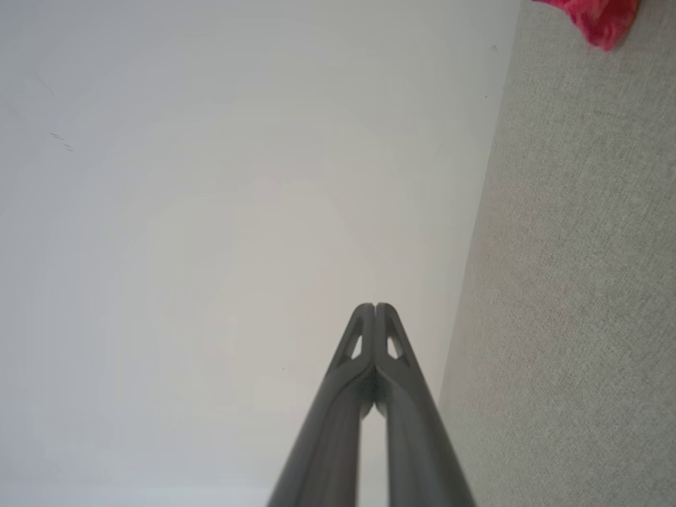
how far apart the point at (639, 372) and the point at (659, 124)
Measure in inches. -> 4.4 inches
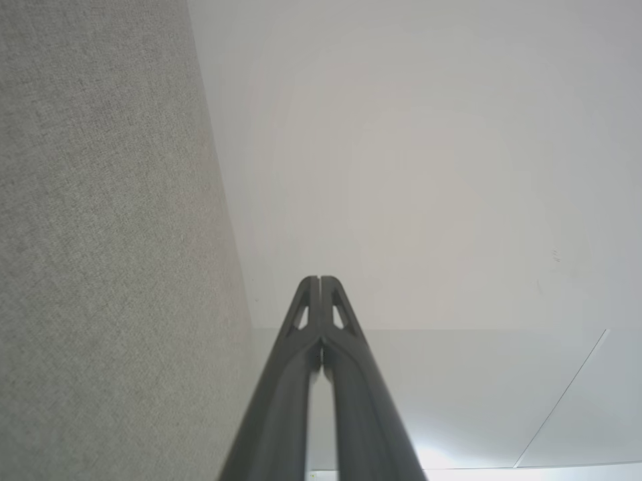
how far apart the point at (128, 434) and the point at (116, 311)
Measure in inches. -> 3.1 inches
